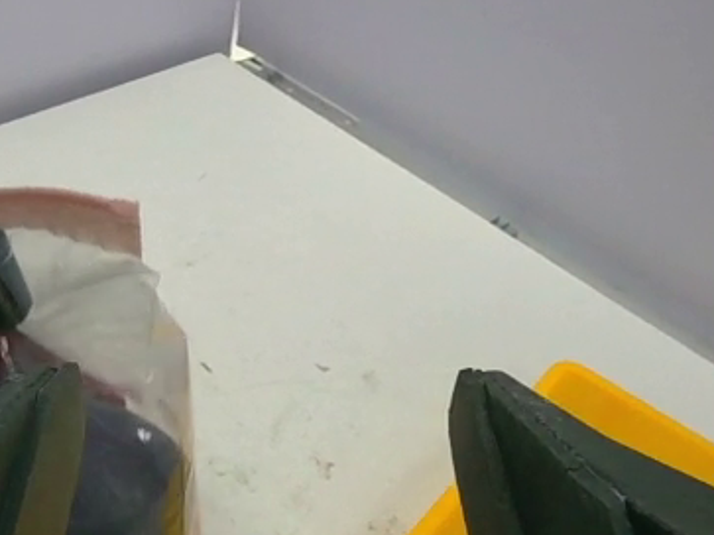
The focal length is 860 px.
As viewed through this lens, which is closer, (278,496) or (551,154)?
(278,496)

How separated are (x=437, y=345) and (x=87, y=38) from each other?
0.515m

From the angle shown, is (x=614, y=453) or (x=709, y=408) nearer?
(x=614, y=453)

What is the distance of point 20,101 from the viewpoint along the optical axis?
0.891 m

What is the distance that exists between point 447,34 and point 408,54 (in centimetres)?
5.9

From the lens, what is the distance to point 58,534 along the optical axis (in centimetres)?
12.9

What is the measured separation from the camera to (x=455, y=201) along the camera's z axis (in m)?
0.909

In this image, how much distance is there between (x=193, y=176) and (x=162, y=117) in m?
0.116

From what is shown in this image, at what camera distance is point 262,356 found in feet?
2.229

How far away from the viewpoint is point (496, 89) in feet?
2.816

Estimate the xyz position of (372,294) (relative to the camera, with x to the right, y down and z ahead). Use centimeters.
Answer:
(1.2, 2.3, 76.1)

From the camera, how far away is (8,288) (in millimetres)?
288

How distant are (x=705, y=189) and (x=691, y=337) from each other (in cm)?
14.3

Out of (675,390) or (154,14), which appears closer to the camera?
(675,390)

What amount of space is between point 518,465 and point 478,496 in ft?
0.071

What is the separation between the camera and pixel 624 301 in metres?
0.838

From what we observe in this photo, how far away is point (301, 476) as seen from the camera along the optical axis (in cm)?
59.8

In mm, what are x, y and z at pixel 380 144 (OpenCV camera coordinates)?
(25, -138, 966)

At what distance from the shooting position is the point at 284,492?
58.6 cm

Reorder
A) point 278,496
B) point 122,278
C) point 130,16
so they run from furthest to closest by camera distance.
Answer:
1. point 130,16
2. point 278,496
3. point 122,278

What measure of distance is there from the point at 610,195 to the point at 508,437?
74.6 centimetres

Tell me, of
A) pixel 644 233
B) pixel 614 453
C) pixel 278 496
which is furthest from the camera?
pixel 644 233

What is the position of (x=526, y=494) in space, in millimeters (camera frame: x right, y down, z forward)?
(21, 28, 107)
